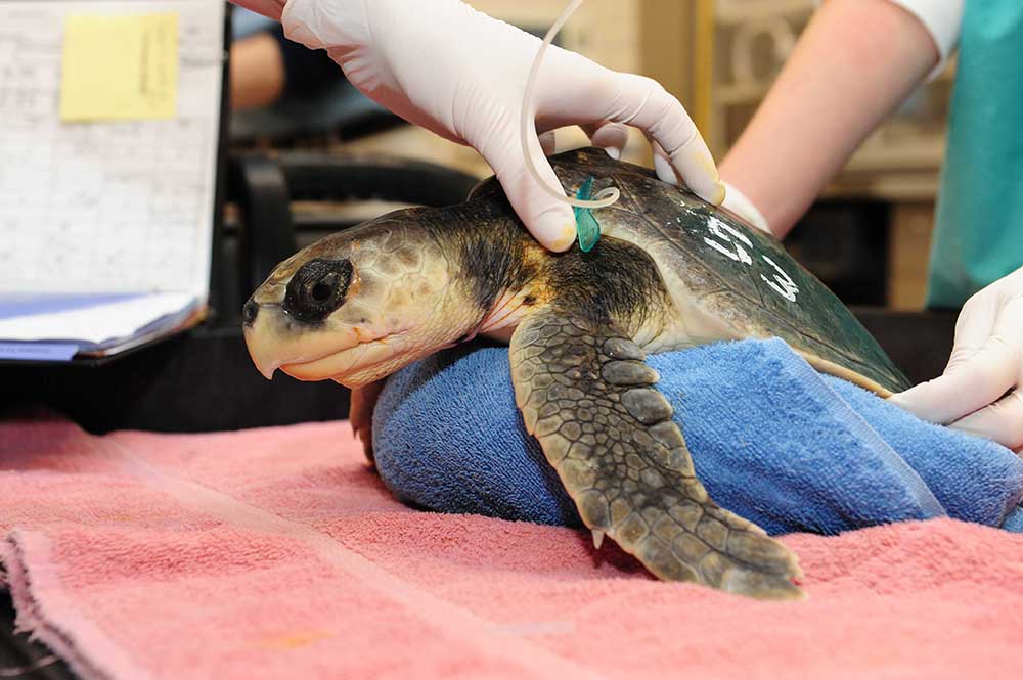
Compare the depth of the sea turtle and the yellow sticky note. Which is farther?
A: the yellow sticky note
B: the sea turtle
A
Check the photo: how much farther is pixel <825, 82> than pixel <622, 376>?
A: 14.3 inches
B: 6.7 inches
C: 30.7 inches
A
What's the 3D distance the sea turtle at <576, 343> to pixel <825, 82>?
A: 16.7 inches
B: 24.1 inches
A
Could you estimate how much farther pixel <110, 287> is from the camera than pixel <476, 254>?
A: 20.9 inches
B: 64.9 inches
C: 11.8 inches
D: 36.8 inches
C
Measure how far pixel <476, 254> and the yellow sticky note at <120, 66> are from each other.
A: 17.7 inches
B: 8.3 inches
A
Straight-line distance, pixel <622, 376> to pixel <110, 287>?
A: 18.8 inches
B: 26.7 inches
A
